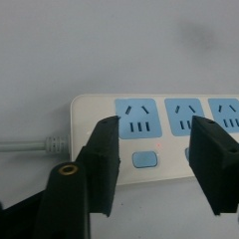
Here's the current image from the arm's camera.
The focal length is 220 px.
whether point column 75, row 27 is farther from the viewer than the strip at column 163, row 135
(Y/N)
Y
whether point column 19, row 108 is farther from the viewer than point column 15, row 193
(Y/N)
Y
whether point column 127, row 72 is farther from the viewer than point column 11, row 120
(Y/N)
Y
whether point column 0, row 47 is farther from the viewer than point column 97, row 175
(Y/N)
Y
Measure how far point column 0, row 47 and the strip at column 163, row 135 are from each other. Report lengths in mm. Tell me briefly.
172 mm
